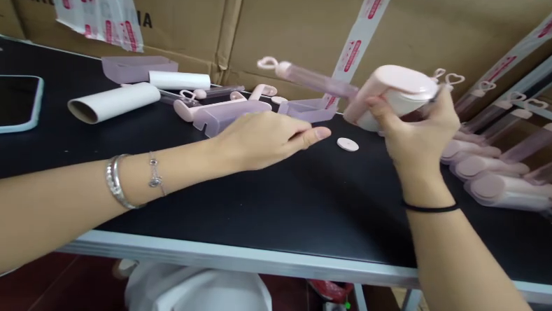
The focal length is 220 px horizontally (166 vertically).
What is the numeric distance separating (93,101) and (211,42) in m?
0.26

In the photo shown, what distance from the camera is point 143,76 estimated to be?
35.4 centimetres

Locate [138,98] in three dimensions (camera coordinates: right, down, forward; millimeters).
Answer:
(-194, -106, 304)

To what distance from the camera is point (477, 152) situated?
0.43 m

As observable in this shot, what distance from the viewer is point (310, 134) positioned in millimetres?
214

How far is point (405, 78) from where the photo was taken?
0.582 ft

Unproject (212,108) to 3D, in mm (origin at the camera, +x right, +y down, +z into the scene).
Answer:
(-87, -84, 294)

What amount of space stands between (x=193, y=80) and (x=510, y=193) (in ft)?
1.80

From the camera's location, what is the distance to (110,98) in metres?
0.27

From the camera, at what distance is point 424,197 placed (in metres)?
0.22

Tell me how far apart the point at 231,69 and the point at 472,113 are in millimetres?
558

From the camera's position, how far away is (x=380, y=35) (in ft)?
1.19

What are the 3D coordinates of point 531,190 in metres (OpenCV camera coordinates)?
(0.379, 0.067, 0.340)

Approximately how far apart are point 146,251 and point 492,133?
595mm

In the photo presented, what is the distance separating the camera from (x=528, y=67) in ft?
1.32

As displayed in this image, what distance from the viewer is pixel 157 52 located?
0.41 m

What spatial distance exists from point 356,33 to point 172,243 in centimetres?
48.2
